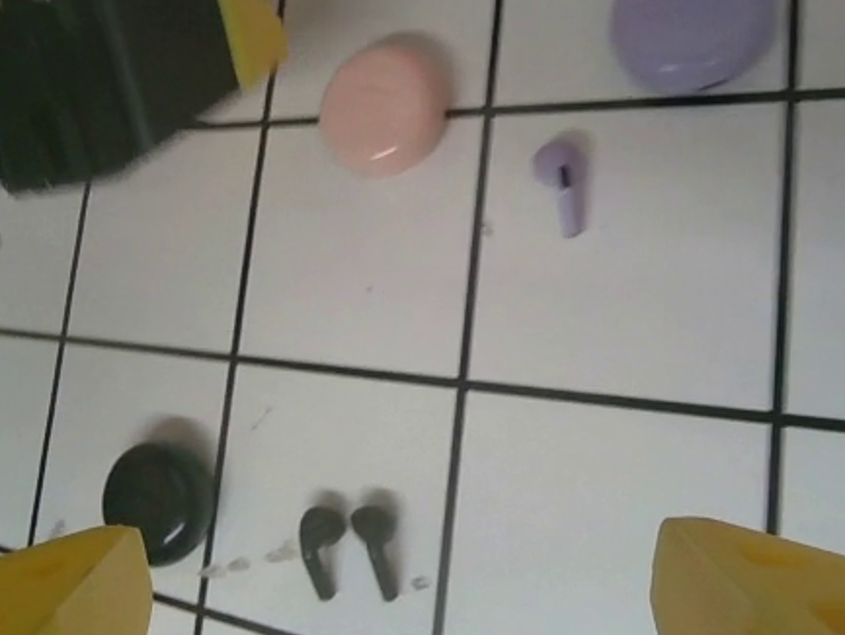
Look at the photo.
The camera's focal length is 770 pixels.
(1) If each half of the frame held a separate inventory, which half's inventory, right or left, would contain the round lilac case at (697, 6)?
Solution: Right
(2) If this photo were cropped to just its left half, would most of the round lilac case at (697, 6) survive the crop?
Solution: No
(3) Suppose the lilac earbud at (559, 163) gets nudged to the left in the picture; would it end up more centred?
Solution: Yes
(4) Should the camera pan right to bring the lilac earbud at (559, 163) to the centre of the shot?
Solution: Yes
